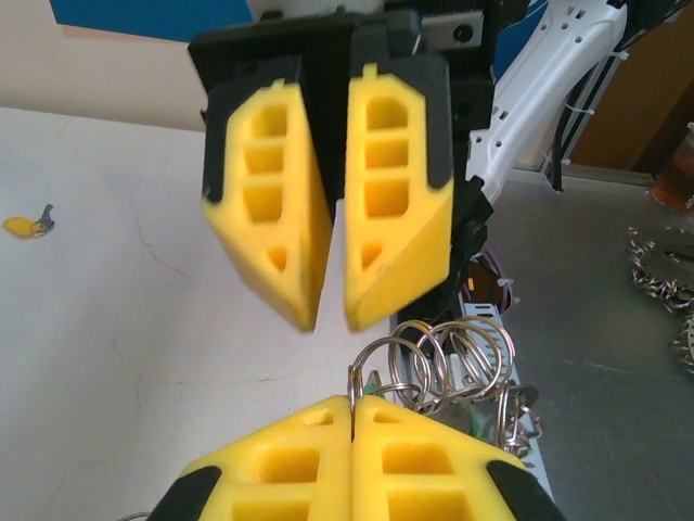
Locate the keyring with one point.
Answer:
(455, 353)

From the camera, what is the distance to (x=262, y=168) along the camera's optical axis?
0.11 metres

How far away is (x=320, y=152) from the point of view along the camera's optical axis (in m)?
0.15

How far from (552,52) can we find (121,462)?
49.4 centimetres

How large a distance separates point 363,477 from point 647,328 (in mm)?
562

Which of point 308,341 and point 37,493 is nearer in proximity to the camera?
point 37,493

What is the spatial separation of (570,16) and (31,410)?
0.57 m

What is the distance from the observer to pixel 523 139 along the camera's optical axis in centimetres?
39.2

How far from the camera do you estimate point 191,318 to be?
1.403 feet

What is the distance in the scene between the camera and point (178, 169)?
0.61 metres

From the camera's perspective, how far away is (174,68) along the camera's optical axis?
0.65 m

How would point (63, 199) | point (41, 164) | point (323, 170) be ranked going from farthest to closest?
1. point (41, 164)
2. point (63, 199)
3. point (323, 170)

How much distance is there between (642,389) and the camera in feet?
1.43

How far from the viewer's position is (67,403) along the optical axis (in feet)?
1.15

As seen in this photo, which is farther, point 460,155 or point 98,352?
point 98,352

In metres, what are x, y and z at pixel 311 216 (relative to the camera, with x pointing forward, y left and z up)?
(0.113, 0.009, 0.011)

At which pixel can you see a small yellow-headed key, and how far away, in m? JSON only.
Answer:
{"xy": [24, 226], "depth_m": 0.485}

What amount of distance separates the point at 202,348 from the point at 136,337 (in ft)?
0.21

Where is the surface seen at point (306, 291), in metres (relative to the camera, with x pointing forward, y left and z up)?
(0.101, 0.010, -0.007)
